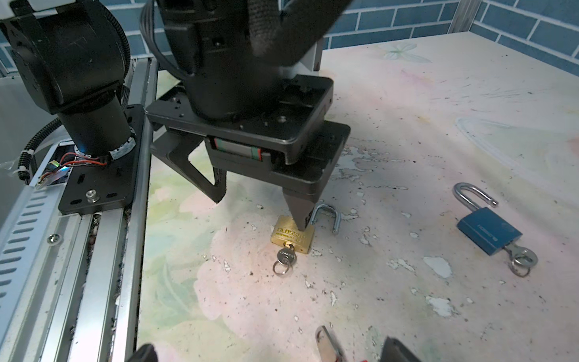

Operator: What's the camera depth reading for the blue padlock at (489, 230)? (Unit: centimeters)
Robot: 25.0
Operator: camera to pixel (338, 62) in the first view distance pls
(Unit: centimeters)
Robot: 55.2
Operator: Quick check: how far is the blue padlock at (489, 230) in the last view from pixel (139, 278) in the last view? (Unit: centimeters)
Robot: 30.9
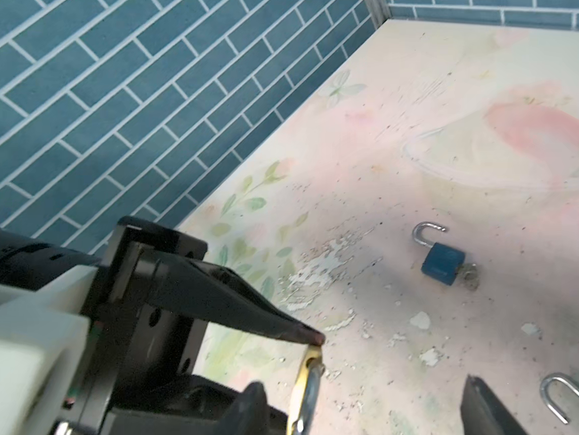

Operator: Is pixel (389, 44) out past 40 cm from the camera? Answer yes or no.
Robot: yes
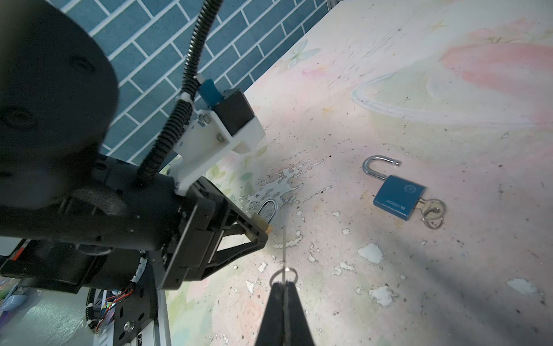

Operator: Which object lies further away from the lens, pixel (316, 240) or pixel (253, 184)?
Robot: pixel (253, 184)
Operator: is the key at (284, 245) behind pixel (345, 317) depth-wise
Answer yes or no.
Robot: yes
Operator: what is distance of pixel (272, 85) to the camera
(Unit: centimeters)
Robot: 48.2
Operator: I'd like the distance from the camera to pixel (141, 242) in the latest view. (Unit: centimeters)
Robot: 13.6
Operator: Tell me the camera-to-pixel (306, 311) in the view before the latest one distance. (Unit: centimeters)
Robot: 42.9
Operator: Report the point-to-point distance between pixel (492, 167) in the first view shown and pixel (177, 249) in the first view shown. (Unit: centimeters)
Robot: 36.0
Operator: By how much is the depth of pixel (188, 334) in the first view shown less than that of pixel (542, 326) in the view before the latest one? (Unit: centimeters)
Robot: 8.6
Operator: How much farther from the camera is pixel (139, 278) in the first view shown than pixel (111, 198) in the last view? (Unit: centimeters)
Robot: 10.1
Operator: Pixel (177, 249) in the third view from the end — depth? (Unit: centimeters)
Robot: 23.6
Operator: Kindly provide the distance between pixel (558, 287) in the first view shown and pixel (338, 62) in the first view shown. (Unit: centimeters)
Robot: 45.3
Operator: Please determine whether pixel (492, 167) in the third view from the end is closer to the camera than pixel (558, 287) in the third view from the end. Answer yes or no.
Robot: no
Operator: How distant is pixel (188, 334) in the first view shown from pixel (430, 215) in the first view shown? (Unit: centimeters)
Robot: 24.4
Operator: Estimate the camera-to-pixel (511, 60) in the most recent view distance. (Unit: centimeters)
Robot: 23.6
